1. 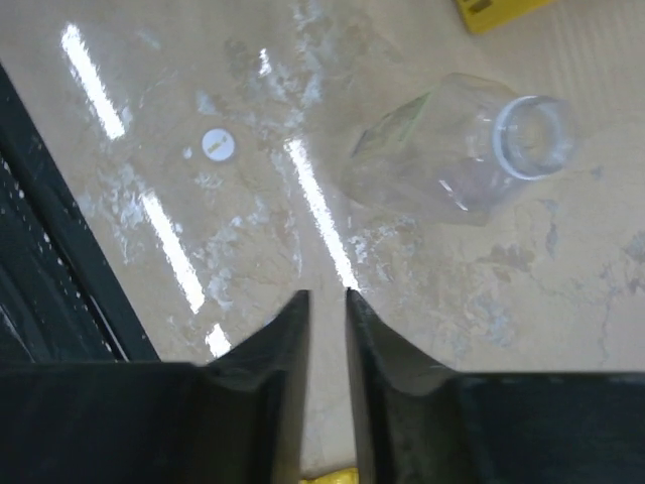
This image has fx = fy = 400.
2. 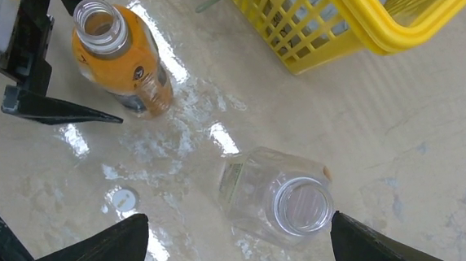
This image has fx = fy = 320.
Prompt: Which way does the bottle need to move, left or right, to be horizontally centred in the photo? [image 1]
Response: Left.

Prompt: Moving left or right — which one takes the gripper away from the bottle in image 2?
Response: Right.

